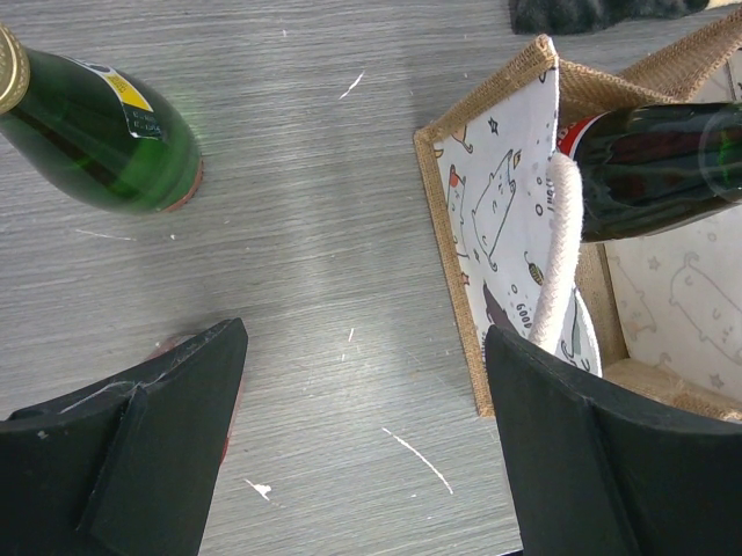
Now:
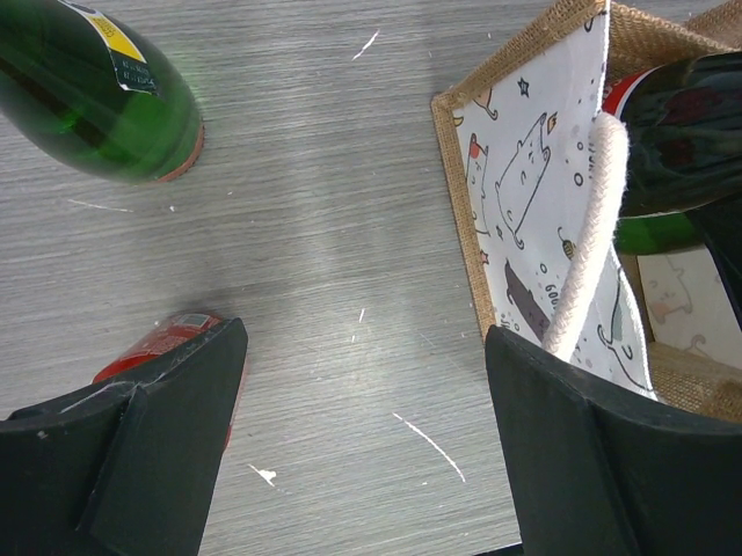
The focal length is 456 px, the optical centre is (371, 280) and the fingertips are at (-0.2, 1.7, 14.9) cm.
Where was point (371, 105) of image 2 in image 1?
[358, 140]
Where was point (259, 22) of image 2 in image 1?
[253, 66]
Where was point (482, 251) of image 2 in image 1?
[463, 273]
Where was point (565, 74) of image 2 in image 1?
[526, 117]
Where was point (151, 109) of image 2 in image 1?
[156, 151]
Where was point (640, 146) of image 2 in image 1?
[591, 181]
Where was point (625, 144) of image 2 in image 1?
[579, 179]
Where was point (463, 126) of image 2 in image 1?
[443, 158]
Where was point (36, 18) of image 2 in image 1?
[61, 81]
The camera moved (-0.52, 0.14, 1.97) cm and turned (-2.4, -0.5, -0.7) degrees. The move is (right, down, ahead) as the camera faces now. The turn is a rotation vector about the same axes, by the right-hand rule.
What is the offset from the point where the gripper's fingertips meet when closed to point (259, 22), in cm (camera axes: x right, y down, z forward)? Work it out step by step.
Match in image 1: (253, 66)
Lens distortion: small, but the shift is too small to rely on once the turn is undone
Depth by eye: about 27.5 cm
Right of the camera: about -6.9 cm
Down from the camera: about -15.7 cm
Offset = (right, down, depth) - fingertips = (-6.9, -15.7, 27.5) - (-0.2, 1.7, 14.9) = (-6.7, -17.4, 12.6) cm
If I closed now, would that point be between the fingertips? no
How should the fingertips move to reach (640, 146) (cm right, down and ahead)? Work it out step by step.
Match in image 1: (591, 181)
Lens distortion: small
Without the rotation = (591, 181) rotated by (2.4, 0.5, 0.7) degrees = (599, 163)
Shift in x = 599 - 640 = -41 px
Pixels from centre = 599 - 371 = 228 px
Depth = (focal length * move right - pixels from centre * move ahead) / shift = (456 * (-0.52) - 228 * 1.97) / (-41) = (-237.12 - 449.16) / (-41) = -686.28 / (-41) = 16.7 cm
Right of the camera: about 10.0 cm
Down from the camera: about -5.0 cm
Offset = (right, down, depth) - fingertips = (10.0, -5.0, 16.7) - (-0.2, 1.7, 14.9) = (10.2, -6.7, 1.8) cm
If I closed now, would that point be between the fingertips? no
